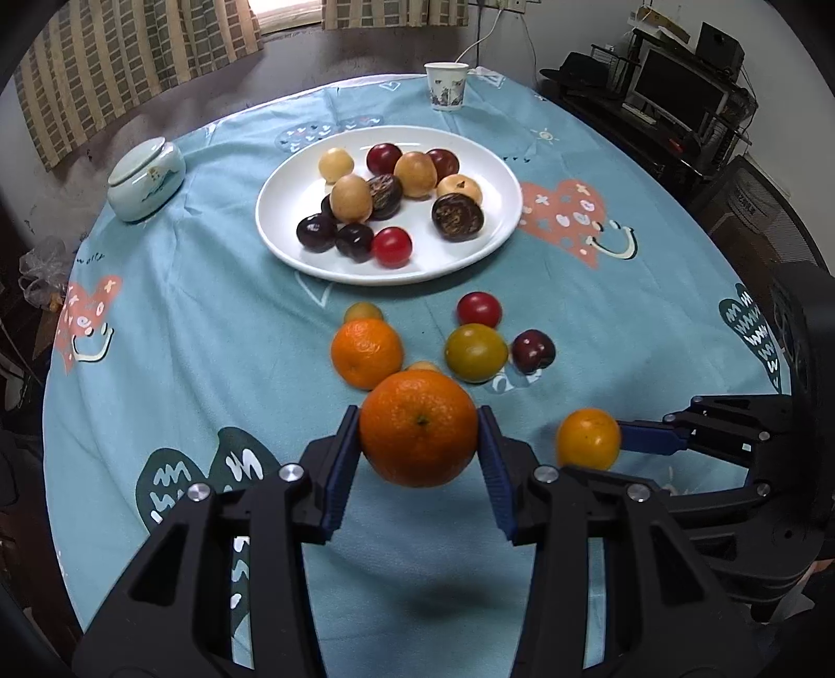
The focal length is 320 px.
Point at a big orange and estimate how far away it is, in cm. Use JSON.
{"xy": [418, 428], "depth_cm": 9.9}
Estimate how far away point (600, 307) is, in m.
0.251
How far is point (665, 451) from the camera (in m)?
0.127
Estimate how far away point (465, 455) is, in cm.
10.5
